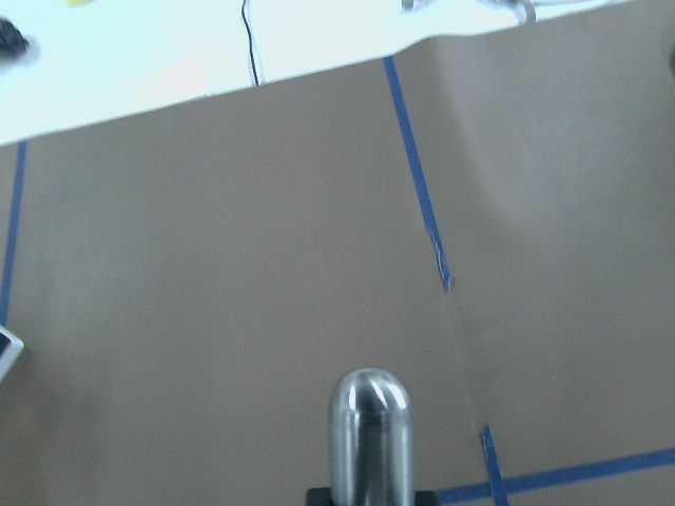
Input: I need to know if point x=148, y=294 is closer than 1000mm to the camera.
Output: Yes.
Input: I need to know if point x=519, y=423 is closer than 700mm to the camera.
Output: Yes.
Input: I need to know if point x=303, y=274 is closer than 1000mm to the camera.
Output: Yes.
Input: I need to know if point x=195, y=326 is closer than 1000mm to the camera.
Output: Yes.
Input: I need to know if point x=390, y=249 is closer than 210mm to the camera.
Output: No.
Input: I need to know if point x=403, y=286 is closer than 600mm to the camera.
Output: Yes.
